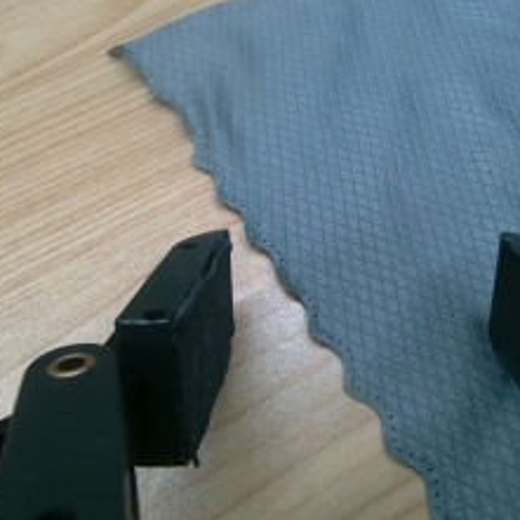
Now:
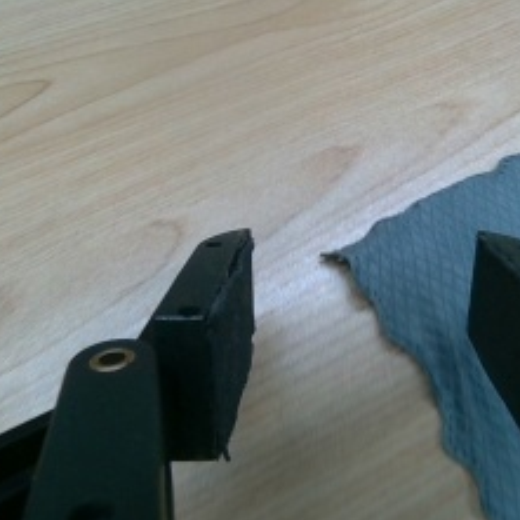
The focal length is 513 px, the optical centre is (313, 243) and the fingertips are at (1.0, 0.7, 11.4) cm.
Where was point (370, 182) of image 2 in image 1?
[160, 9]
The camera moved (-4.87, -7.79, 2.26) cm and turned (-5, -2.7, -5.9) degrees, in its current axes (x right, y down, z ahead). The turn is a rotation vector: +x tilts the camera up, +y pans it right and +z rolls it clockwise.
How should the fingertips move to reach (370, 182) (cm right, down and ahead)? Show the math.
In image 1: (160, 9)
Lens distortion: small
Corrected for the turn = (160, 9) rotated by (5, 2.7, 5.9) degrees = (207, -58)
Disparity in y = -58 - 182 = -240 px
Pixels from centre = -58 - 243 = -301 px
Depth = (focal length * move down - pixels from centre * move ahead) / disparity = (513 * (-7.79) - (-301) * 2.26) / (-240) = (-3996.27 - (-680.26)) / (-240) = -3316.01 / (-240) = 13.8 cm
Right of the camera = (x - centre x) * depth / focal length = (370 - 313) * 13.8 / 513 = 1.5 cm
Down from the camera = (y - centre y) * depth / focal length = (182 - 243) * 13.8 / 513 = -1.6 cm
From the fingertips = (right, down, depth) - fingertips = (1.5, -1.6, 13.8) - (1.0, 0.7, 11.4) = (0.5, -2.3, 2.4) cm
Between the fingers? no
